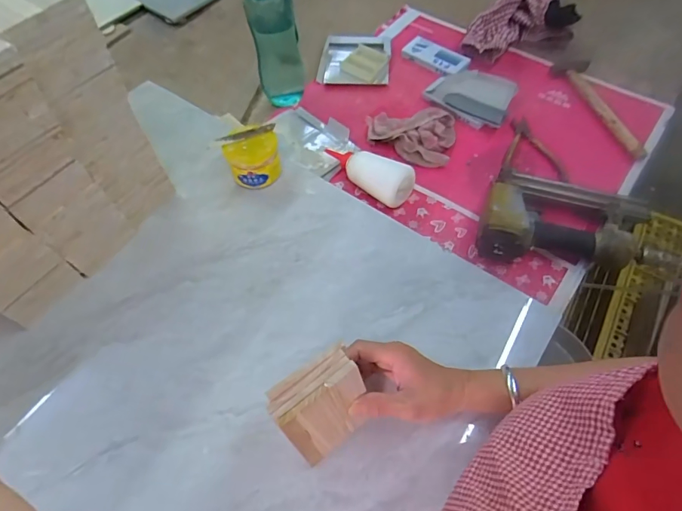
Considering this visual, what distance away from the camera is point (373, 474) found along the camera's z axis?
1.474 ft

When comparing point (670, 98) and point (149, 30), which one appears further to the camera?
point (149, 30)

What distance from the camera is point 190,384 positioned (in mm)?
498

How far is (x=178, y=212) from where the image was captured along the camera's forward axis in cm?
63.5

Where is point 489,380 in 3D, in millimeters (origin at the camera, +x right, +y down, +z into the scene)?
(155, 131, 445)

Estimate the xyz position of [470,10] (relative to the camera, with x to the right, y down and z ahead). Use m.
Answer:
(0.368, -0.699, 1.216)

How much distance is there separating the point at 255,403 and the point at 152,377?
128 millimetres

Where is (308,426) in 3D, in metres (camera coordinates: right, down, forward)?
(-0.030, 0.160, 0.401)

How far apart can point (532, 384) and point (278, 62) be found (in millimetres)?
639

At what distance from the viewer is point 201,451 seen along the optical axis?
0.465 meters

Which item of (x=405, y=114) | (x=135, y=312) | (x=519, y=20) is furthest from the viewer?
(x=519, y=20)

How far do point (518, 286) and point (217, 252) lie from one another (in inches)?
16.33

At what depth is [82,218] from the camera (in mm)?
527

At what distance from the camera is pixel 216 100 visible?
0.818 meters

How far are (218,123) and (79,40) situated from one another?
0.989 ft

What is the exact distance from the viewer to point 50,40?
415 mm

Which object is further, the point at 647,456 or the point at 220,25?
the point at 220,25

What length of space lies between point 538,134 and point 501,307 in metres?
0.353

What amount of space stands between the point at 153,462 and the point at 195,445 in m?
0.045

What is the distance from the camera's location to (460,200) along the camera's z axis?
659 millimetres

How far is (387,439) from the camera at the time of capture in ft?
1.545

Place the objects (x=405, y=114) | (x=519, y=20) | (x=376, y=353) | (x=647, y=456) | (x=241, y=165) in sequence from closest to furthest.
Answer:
(x=647, y=456)
(x=376, y=353)
(x=241, y=165)
(x=405, y=114)
(x=519, y=20)

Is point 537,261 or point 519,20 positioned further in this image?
point 519,20
